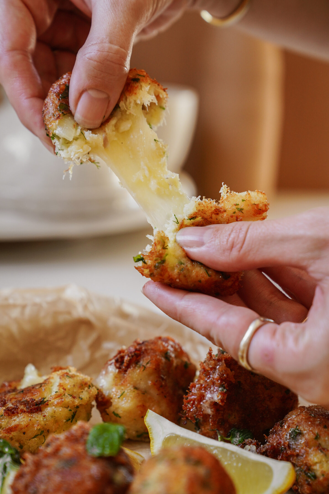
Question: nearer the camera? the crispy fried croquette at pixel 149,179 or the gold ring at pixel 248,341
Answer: the gold ring

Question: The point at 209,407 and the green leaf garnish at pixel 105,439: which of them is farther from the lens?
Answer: the point at 209,407

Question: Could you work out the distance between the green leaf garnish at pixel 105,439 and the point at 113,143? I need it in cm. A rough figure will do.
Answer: about 14 centimeters

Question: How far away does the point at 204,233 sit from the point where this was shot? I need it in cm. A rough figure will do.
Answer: about 29 centimeters

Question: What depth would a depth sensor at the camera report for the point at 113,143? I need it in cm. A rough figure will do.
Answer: about 33 centimeters

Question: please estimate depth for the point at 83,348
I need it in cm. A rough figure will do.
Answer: about 42 centimeters

